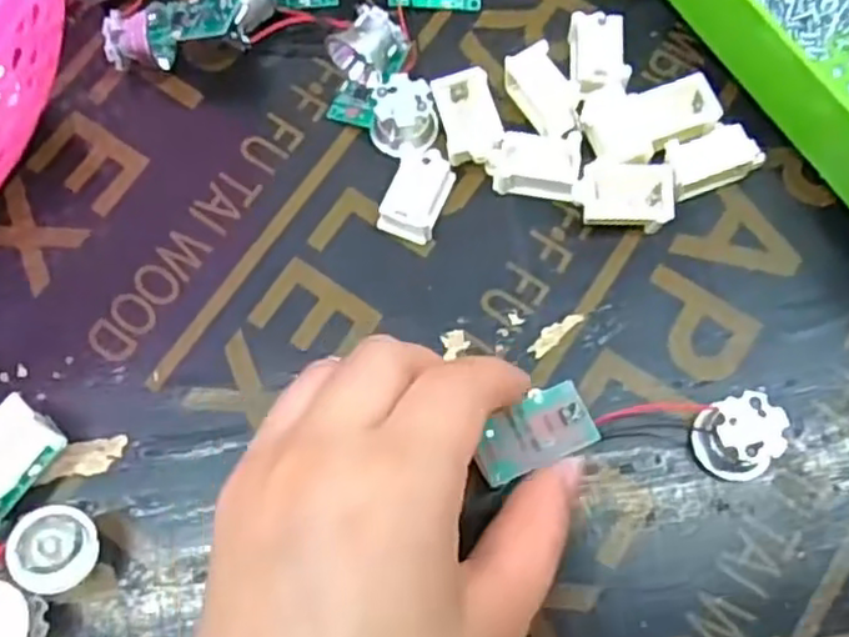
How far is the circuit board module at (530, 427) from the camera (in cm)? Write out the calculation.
Opposite edges: (475, 460), (587, 408)
Real size ≈ 3.5 cm
Size in the image = sqrt((587 - 475)^2 + (460 - 408)^2) = 123 px
Focal length ≈ 820 px
Distance = focal length * real size / size in the image = 820 * 3.5 / 123 = 23.3 cm
